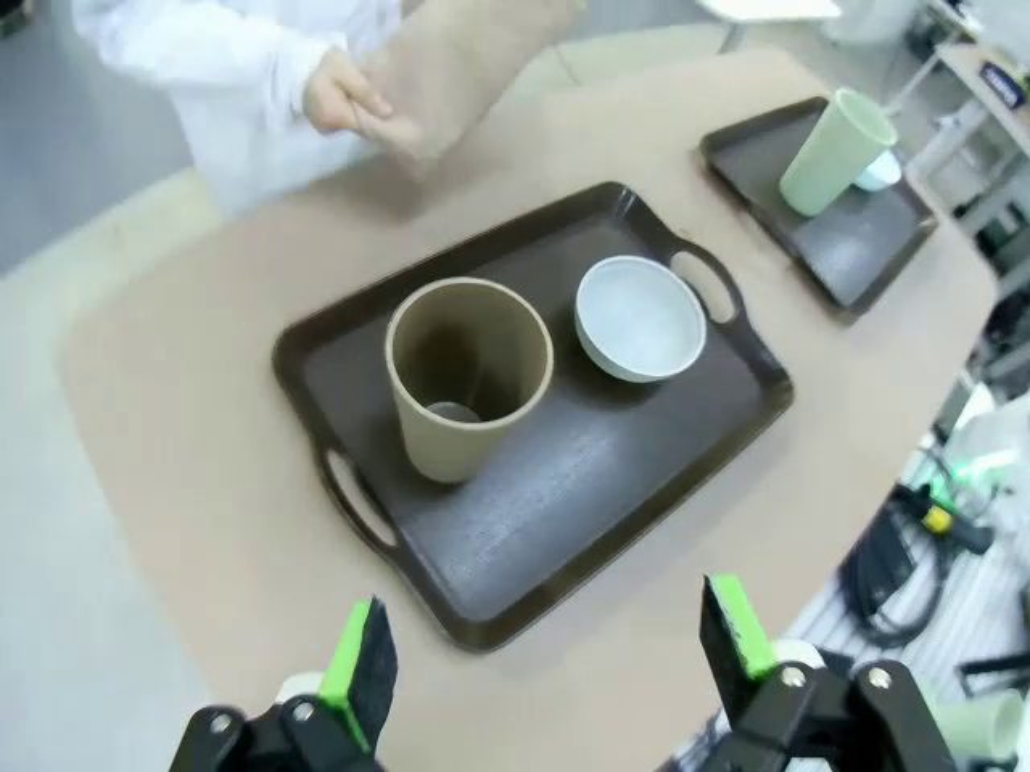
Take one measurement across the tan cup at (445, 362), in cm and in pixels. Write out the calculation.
Actual size: about 8.5 cm
Endpoints: (393, 316), (516, 425)
Size in the image = sqrt((516 - 393)^2 + (425 - 316)^2) = 164 px
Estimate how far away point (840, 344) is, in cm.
58.8
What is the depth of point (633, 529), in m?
0.434
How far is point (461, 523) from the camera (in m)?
0.426
